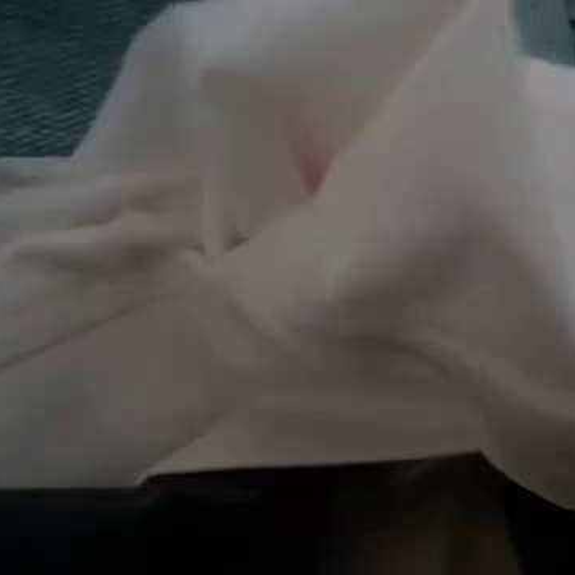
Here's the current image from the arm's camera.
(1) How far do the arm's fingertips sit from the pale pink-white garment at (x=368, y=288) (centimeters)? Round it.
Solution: Something like 4 cm.
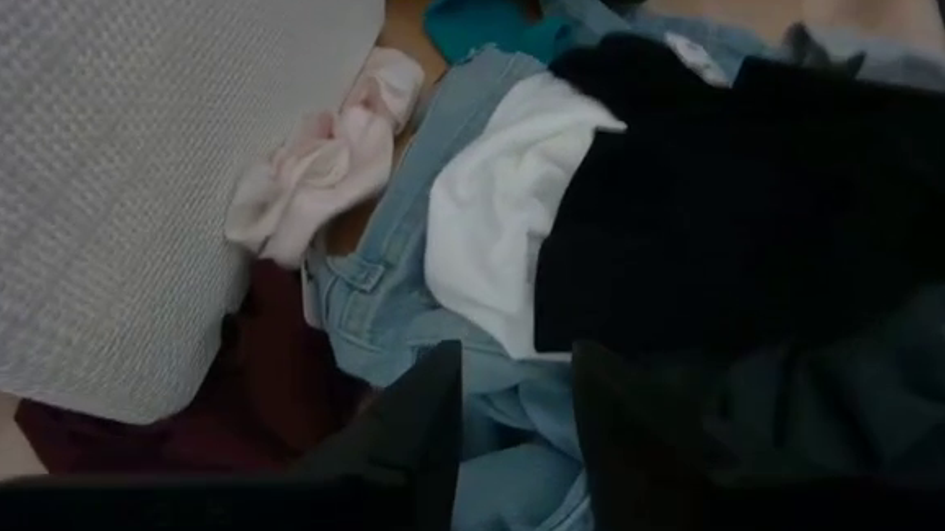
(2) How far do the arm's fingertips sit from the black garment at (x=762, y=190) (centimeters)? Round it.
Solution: Something like 14 cm.
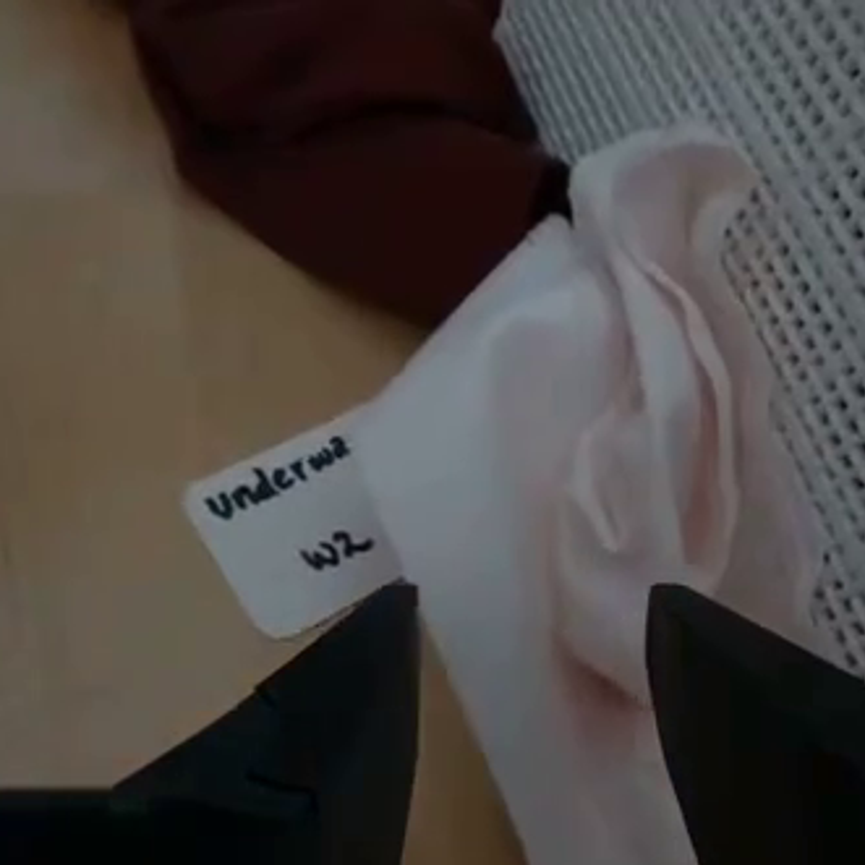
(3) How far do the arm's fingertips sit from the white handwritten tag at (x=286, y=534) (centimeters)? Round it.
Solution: Something like 7 cm.
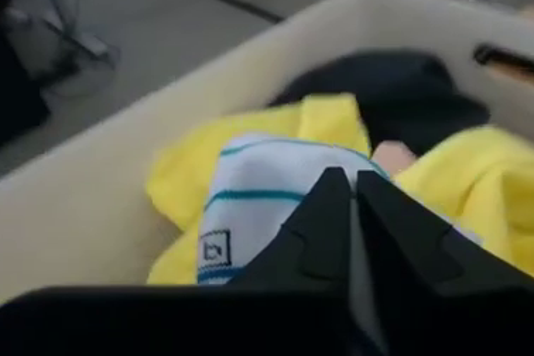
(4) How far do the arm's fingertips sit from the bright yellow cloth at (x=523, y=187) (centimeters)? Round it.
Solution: Something like 19 cm.
